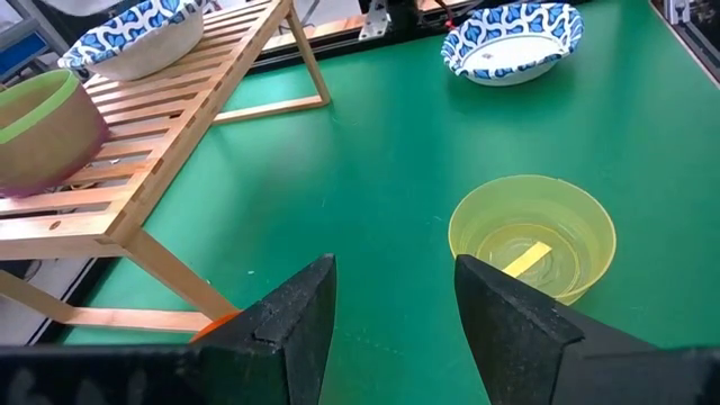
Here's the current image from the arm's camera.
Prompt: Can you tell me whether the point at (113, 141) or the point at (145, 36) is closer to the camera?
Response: Should be the point at (113, 141).

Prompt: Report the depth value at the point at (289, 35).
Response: It's about 33 inches away.

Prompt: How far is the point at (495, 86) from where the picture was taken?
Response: Looks like 20 inches.

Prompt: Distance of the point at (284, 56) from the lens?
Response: Its depth is about 30 inches.

